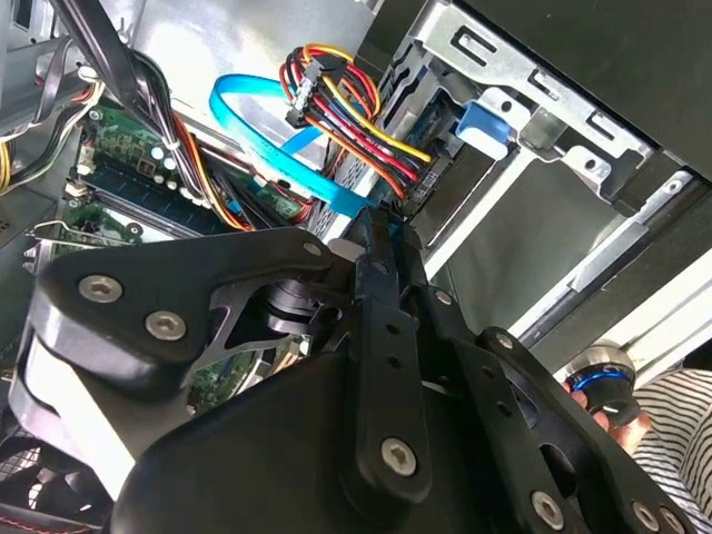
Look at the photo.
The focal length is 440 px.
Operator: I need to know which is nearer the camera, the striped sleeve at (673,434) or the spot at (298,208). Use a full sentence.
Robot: In the comparison between the striped sleeve at (673,434) and the spot at (298,208), the closer to the camera is the spot at (298,208).
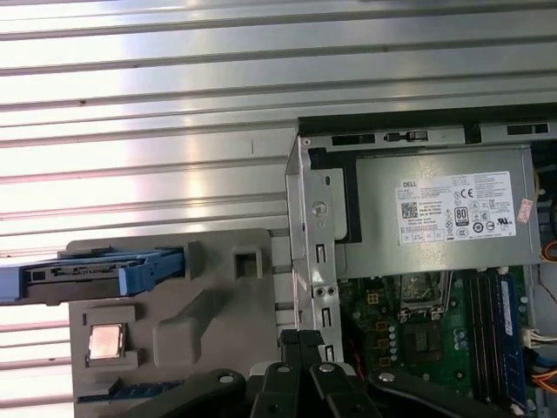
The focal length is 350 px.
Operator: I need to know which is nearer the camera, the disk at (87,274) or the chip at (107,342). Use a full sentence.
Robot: In the comparison between the disk at (87,274) and the chip at (107,342), the closer to the camera is the disk.
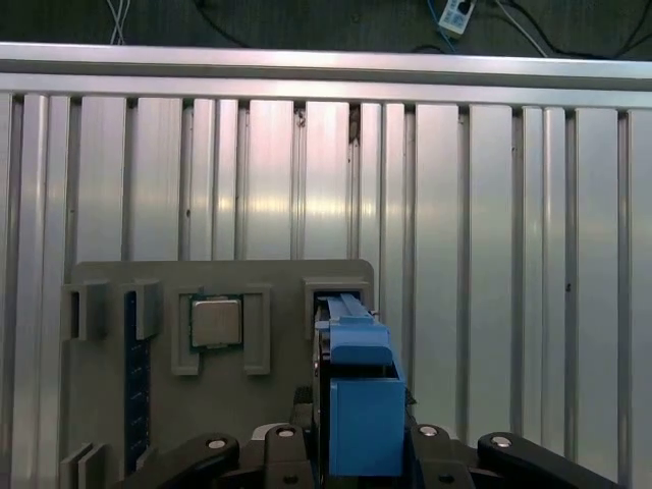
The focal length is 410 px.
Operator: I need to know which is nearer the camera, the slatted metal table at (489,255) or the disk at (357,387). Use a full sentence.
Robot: In the comparison between the slatted metal table at (489,255) and the disk at (357,387), the closer to the camera is the disk.
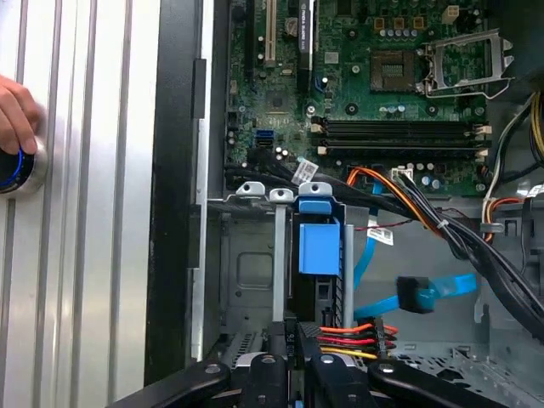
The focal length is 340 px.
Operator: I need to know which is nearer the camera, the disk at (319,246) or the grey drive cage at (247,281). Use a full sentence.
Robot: In the comparison between the disk at (319,246) and the grey drive cage at (247,281), the closer to the camera is the disk.
